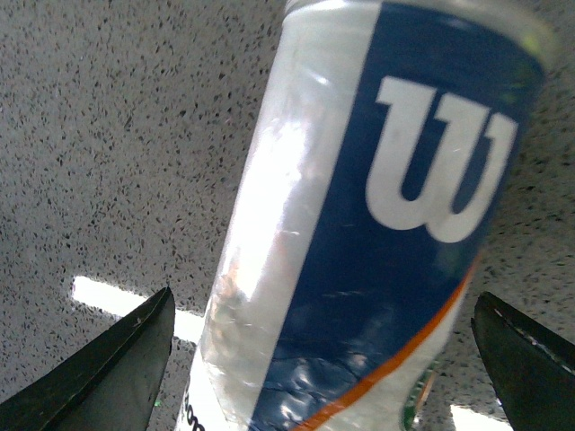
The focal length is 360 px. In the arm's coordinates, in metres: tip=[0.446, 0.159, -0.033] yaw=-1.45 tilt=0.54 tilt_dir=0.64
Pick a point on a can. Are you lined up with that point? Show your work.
Can: pixel (398, 101)
Going straight down, the gripper lands at: (316, 300)
Gap right in the image ≈ 0.020 m
Gap up in the image ≈ 0.049 m
Image right, in the arm's axes = (cos(yaw), sin(yaw)) = (cos(-1.45), sin(-1.45)) = (0.121, -0.993)
Image up, in the arm's axes = (-sin(yaw), cos(yaw)) = (0.993, 0.121)
Move = gap right × image right + gap up × image up = 0.020 × (0.121, -0.993) + 0.049 × (0.993, 0.121) = (0.051, -0.014) m
Target = tip + move = (0.446, 0.159) + (0.051, -0.014) = (0.497, 0.145) m
Distance to move = √(0.051² + (-0.014)²) = 0.053 m
Lined up (within 0.02 m)? 0.053 ≥ 0.02, so no
